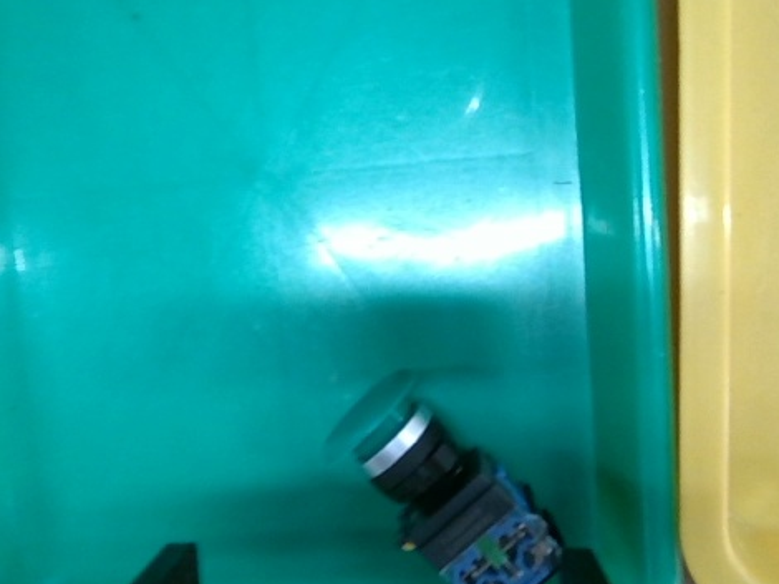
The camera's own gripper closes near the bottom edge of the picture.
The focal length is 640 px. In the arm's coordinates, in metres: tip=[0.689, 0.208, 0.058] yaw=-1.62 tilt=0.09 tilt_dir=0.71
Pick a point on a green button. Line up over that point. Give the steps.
Green button: at (449, 513)
Going straight down, the gripper lands at: (401, 514)
Error right in the image ≈ 0.016 m
Error up in the image ≈ 0.003 m
Image right, in the arm's axes = (cos(yaw), sin(yaw)) = (cos(-1.62), sin(-1.62)) = (-0.049, -0.999)
Image up, in the arm's axes = (-sin(yaw), cos(yaw)) = (0.999, -0.049)
Move = error right × image right + error up × image up = 0.016 × (-0.049, -0.999) + 0.003 × (0.999, -0.049) = (0.002, -0.016) m
New position = tip + move = (0.689, 0.208) + (0.002, -0.016) = (0.691, 0.192) m
Length of the move = √(0.002² + (-0.016)²) = 0.016 m
Lined up already (within 0.02 m)? 0.016 < 0.02, so yes
